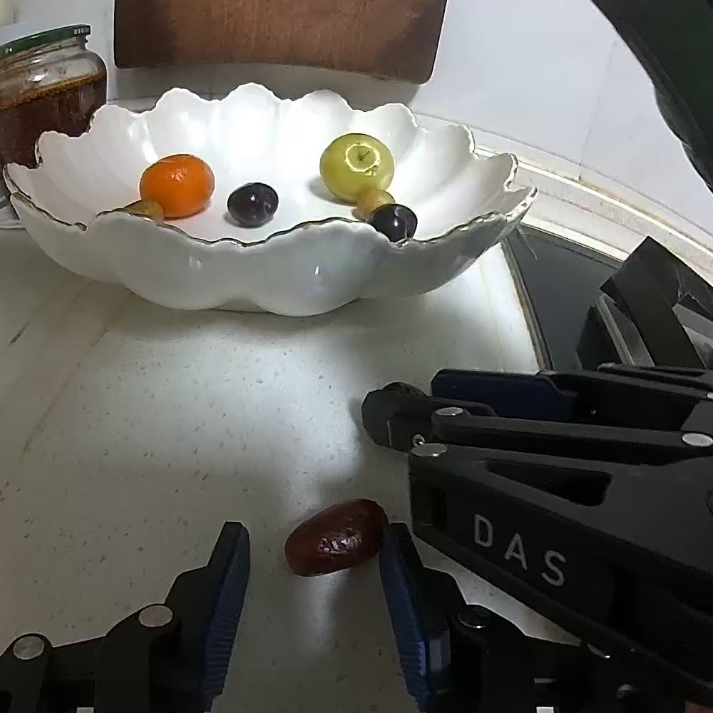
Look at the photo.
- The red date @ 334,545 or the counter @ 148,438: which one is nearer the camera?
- The red date.
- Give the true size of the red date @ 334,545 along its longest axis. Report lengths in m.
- 0.032 m.
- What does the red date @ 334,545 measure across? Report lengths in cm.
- 1.9 cm.
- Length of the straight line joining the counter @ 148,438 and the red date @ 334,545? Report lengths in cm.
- 7.8 cm.
